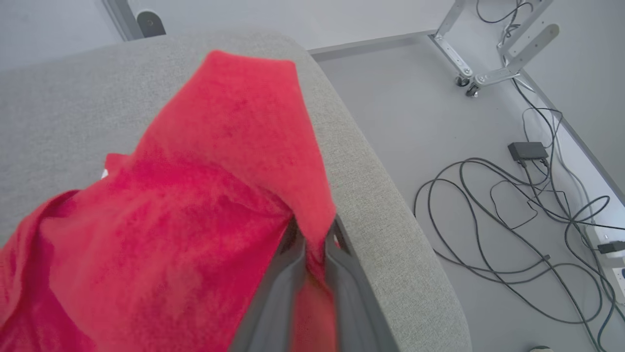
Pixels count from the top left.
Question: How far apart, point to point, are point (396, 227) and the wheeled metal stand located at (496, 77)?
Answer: 86 centimeters.

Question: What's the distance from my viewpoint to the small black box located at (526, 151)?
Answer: 74 centimeters.

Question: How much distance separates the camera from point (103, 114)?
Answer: 22 centimeters.

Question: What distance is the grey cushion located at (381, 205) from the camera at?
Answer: 24 centimeters.

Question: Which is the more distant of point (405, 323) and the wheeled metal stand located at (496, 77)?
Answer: The wheeled metal stand located at (496, 77).

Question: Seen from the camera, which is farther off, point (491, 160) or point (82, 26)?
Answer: Point (491, 160).

